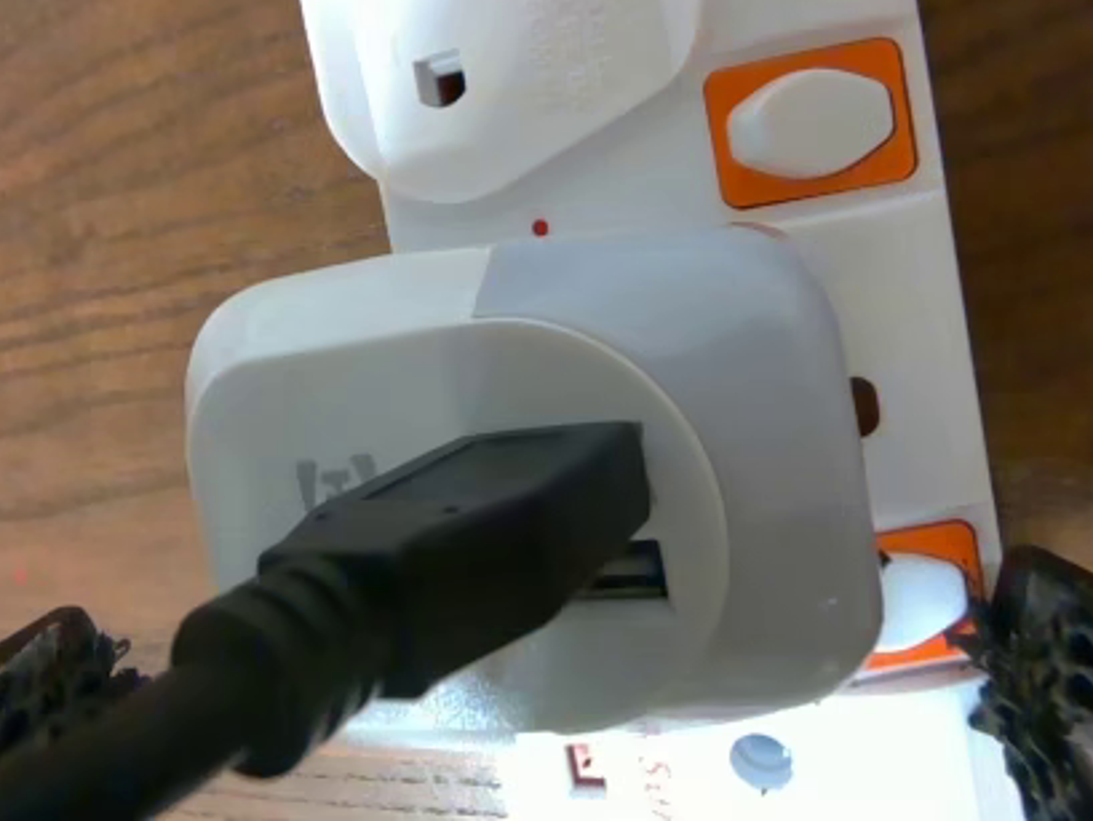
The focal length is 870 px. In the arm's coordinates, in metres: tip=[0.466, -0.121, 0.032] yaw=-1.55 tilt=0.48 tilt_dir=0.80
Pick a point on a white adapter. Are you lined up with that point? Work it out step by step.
White adapter: at (372, 357)
Where the gripper would land: (508, 654)
Offset right in the image: about -0.005 m
Offset up in the image: about 0.034 m
Image right, in the arm's axes = (cos(yaw), sin(yaw)) = (cos(-1.55), sin(-1.55)) = (0.021, -1.000)
Image up, in the arm's axes = (-sin(yaw), cos(yaw)) = (1.000, 0.021)
Move = offset right * image right + offset up * image up = -0.005 * (0.021, -1.000) + 0.034 * (1.000, 0.021) = (0.034, 0.006) m
Target = tip + move = (0.466, -0.121) + (0.034, 0.006) = (0.500, -0.115) m
Distance to move = sqrt(0.034^2 + 0.006^2) = 0.035 m
Lined up (within 0.02 m)? 0.035 >= 0.02, so no
